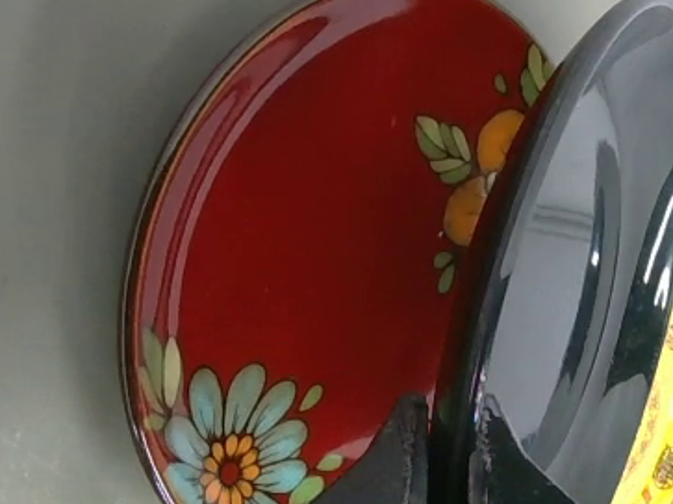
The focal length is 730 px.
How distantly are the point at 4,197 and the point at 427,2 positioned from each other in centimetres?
9.9

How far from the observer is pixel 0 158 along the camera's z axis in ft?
0.46

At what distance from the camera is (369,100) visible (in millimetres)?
176

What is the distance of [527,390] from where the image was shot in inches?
7.24

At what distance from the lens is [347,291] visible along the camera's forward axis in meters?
0.19

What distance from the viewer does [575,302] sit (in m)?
0.19

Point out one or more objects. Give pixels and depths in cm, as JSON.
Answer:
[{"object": "dark red flowered plate", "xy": [288, 221], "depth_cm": 17.0}, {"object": "glossy black round plate", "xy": [586, 239], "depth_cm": 19.2}]

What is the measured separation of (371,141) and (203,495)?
9.2 centimetres

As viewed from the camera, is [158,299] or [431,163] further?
[431,163]

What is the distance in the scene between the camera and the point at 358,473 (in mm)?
98

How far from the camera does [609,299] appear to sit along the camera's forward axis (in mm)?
205

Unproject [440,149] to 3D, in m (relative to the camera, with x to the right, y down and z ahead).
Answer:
(0.028, -0.028, 0.196)

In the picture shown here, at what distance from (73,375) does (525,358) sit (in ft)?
0.34

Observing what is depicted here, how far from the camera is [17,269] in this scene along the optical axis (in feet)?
0.48

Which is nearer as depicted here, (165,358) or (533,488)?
(533,488)

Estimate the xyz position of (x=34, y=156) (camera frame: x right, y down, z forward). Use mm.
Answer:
(-55, -17, 145)

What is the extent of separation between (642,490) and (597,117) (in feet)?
0.75

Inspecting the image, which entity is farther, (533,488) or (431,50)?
(431,50)
